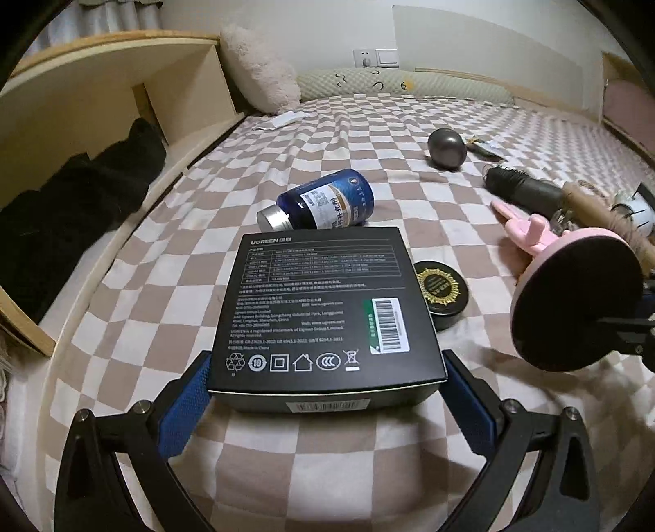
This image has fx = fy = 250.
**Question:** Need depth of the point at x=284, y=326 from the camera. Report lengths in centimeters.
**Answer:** ~11 centimeters.

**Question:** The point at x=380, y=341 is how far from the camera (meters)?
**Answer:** ~0.10 meters.

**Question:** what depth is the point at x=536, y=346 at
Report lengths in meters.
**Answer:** ~0.10 meters.

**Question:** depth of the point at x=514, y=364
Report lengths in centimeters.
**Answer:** ~12 centimeters.

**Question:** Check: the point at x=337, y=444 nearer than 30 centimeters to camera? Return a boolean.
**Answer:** True

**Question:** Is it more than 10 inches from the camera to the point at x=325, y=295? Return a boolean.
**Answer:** False

